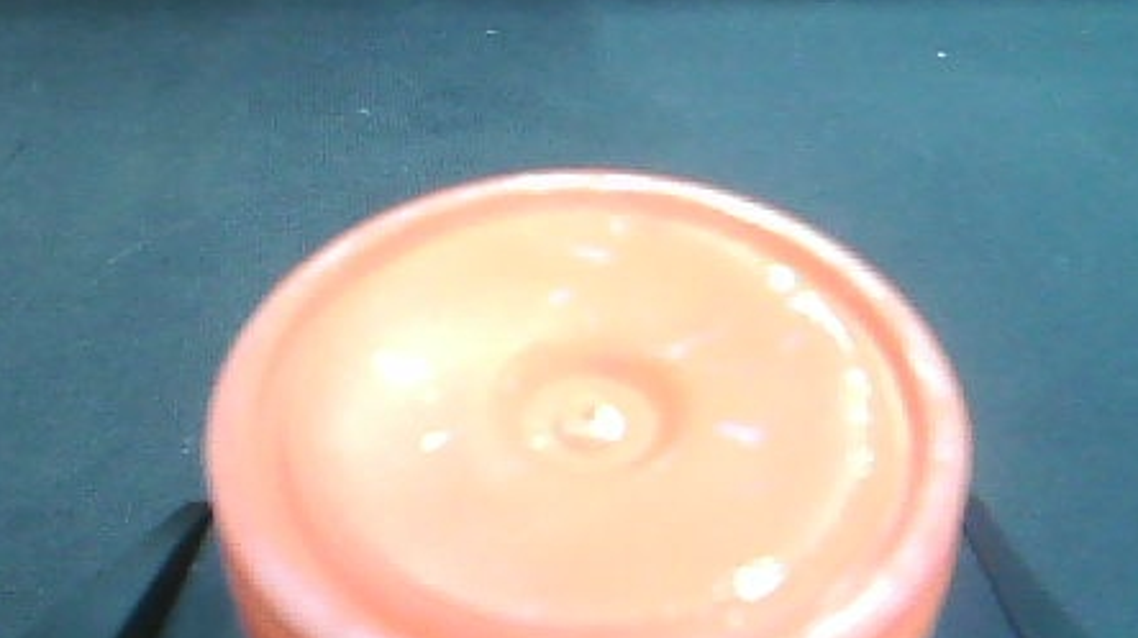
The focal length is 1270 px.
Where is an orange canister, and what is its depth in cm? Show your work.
Pixel: (593, 457)
Opposite edges: (219, 531), (957, 531)
Size in pixels = 957 - 219 = 738 px
True size ≈ 4.8 cm
Depth = focal length · true size / size in pixels = 1270 · 4.8 / 738 = 8.3 cm
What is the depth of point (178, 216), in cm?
67.4
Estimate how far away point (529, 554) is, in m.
0.08
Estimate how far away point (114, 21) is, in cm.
82.0
